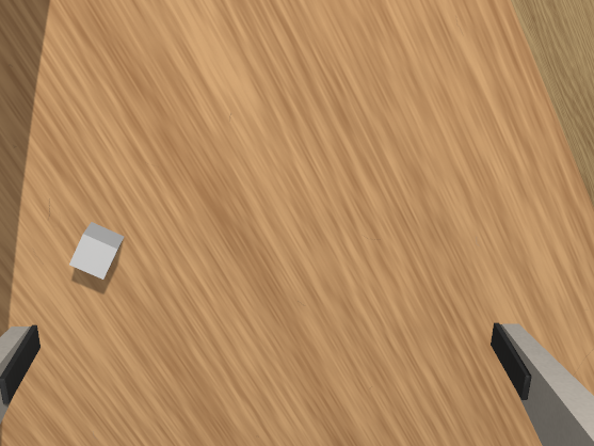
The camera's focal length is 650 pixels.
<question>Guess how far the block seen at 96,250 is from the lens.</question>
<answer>roughly 43.4 cm</answer>
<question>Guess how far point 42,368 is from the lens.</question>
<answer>roughly 48.7 cm</answer>
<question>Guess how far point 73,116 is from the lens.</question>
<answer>roughly 42.8 cm</answer>
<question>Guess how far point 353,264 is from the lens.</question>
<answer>roughly 47.8 cm</answer>
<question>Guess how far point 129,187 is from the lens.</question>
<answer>roughly 44.7 cm</answer>
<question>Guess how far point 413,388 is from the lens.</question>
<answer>roughly 51.7 cm</answer>
